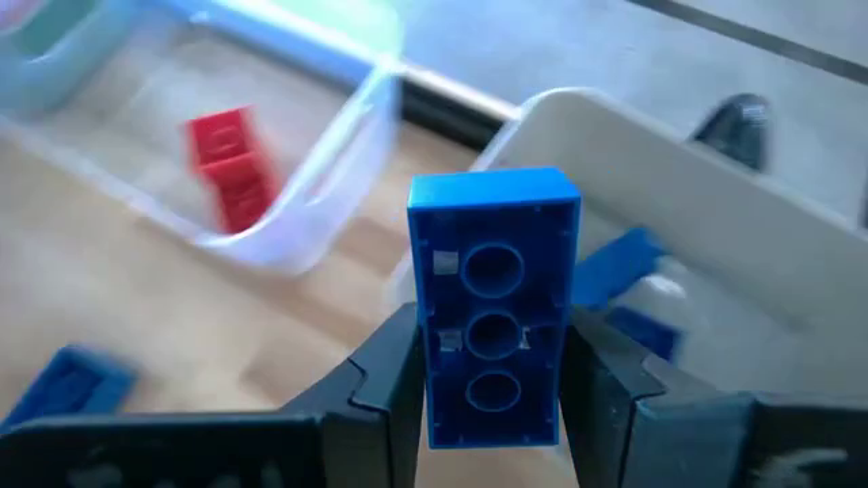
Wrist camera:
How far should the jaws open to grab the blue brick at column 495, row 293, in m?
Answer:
0.028 metres
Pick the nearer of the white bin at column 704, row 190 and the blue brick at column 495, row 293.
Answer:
the blue brick
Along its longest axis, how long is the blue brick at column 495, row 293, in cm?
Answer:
5.8 centimetres
